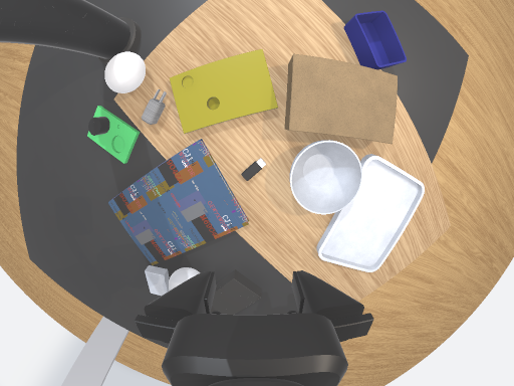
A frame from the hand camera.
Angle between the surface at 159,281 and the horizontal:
1°
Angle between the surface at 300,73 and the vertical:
90°
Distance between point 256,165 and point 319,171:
4 inches
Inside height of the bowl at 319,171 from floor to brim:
2 inches
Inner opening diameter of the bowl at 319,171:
4 inches
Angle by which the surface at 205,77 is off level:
0°
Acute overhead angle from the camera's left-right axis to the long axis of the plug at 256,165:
42°
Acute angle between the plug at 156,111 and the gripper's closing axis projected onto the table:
57°
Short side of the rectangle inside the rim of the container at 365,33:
2 inches
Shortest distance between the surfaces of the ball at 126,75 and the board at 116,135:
2 inches
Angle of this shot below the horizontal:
70°
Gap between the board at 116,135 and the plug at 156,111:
1 inch
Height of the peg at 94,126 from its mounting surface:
1 inch
